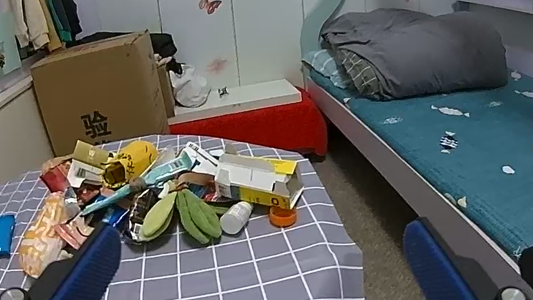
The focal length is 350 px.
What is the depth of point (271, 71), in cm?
201.9
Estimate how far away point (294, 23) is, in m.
1.94
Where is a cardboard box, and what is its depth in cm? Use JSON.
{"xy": [100, 93], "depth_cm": 116.7}
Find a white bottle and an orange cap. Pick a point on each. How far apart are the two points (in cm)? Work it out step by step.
White bottle: at (236, 217), depth ≈ 36.3 cm
Orange cap: at (284, 215), depth ≈ 37.3 cm
Gap in the image plane ≈ 5.2 cm
Depth gap = 37.3 − 36.3 = 1.0 cm
Straight-line distance = √(gap in the image plane² + depth gap²) = √(5.2² + 1.0²) = 5.3 cm
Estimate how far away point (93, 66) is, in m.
1.12
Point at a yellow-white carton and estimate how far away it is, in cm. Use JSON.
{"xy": [258, 180], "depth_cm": 38.4}
